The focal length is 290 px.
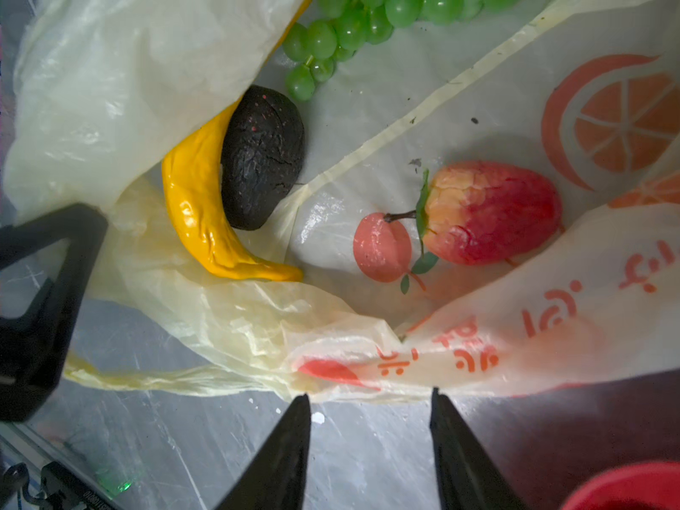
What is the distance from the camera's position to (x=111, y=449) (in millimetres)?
346

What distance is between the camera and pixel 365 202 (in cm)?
19.1

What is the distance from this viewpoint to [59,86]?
0.115 m

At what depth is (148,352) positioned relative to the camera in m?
0.306

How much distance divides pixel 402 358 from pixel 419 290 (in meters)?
0.053

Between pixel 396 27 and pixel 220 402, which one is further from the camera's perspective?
pixel 220 402

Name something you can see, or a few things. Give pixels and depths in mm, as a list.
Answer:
- strawberry (488, 211): 123 mm

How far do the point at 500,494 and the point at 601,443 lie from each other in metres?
0.154

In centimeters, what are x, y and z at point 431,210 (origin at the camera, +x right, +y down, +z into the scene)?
(4.5, -2.0, 13.5)

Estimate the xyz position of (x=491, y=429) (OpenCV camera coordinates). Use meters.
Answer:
(0.094, 0.101, 0.172)

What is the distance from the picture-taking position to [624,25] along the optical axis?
126 millimetres

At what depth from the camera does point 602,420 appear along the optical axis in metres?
0.146

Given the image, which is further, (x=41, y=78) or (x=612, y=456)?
(x=612, y=456)

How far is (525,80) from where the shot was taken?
0.481 ft

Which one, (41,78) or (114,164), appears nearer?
(41,78)

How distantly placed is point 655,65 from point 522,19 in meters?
0.068

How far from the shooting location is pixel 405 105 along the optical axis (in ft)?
0.574

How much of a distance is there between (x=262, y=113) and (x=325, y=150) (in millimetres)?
50
